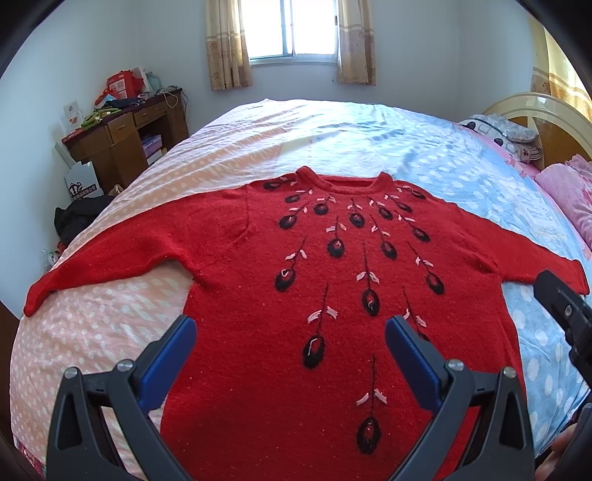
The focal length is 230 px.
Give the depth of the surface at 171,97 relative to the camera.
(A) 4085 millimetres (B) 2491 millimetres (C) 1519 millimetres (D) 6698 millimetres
C
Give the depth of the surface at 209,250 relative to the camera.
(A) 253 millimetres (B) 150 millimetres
A
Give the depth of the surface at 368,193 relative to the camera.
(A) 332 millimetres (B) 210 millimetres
A
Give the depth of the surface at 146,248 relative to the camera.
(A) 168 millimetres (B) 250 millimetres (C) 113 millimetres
B
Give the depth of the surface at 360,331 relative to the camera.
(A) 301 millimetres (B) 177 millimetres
B
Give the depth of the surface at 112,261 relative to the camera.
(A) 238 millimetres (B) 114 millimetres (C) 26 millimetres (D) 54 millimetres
A
